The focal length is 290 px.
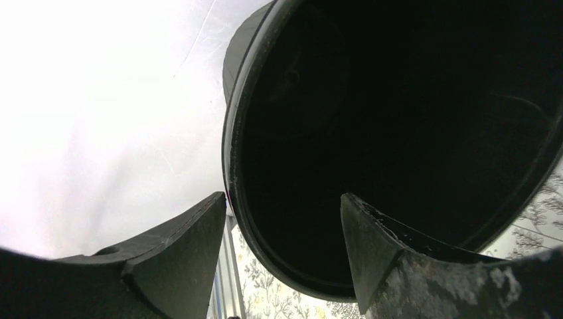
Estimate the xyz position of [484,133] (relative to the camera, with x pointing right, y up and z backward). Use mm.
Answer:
(163, 24, -232)

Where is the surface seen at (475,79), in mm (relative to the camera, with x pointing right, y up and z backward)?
(154, 67, -229)

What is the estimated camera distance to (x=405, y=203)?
236 mm

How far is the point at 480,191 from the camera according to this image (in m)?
0.226

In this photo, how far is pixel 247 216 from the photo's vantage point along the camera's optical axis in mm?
131

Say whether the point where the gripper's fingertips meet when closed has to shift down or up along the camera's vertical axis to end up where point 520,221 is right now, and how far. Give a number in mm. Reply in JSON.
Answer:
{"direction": "down", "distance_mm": 27}

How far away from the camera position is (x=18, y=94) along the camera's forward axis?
37.1 cm

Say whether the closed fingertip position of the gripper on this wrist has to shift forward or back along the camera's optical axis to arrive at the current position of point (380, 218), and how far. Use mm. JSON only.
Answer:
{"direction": "back", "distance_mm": 46}

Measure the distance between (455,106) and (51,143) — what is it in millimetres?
522

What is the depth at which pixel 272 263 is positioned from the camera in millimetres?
147

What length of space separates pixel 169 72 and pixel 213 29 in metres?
0.086

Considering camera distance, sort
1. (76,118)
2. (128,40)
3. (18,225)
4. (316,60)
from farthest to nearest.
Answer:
(18,225) > (76,118) > (128,40) > (316,60)

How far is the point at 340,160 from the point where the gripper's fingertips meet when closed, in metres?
0.122

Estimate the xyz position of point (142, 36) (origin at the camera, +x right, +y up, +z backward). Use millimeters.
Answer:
(-182, 162, -365)

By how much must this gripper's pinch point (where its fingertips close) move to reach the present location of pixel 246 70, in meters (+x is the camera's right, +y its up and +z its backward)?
(-0.013, 0.053, 0.041)

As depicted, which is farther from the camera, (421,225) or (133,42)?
(133,42)

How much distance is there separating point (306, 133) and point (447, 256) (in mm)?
213

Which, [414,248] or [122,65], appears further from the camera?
[122,65]

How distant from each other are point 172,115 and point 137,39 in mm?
116

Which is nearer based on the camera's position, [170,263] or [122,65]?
[170,263]

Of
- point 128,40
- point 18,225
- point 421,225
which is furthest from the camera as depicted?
point 18,225

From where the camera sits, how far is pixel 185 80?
1.359ft

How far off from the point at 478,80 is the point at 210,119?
361 mm

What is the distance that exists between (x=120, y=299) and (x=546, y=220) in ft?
0.887

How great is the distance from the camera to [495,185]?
22.4 cm

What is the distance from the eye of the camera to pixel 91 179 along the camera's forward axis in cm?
47.6

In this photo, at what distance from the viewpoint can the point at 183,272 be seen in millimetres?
88
